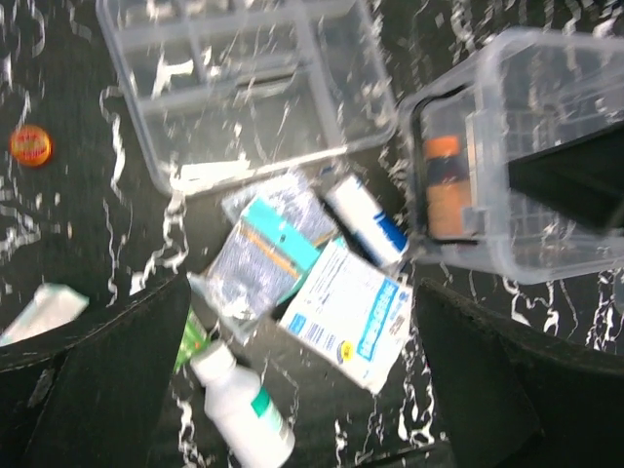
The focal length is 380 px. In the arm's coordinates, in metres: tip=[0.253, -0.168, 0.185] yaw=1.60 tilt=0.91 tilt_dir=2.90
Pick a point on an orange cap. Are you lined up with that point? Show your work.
Orange cap: pixel (29, 143)
Going straight down, the gripper lands at: (241, 260)
Error right in the picture: about -0.145 m
Error up in the picture: about 0.081 m
Picture right, in the arm's axes = (cos(yaw), sin(yaw)) = (cos(1.60), sin(1.60)) = (-0.029, 1.000)
Picture up, in the arm's axes = (-sin(yaw), cos(yaw)) = (-1.000, -0.029)
Move = error right * picture right + error up * picture up = -0.145 * (-0.029, 1.000) + 0.081 * (-1.000, -0.029) = (-0.077, -0.147) m
Goal = tip + move = (0.253, -0.168) + (-0.077, -0.147) = (0.176, -0.315) m
Length of the move = sqrt((-0.077)^2 + (-0.147)^2) = 0.166 m
Lined up (within 0.02 m)? 0.166 >= 0.02, so no
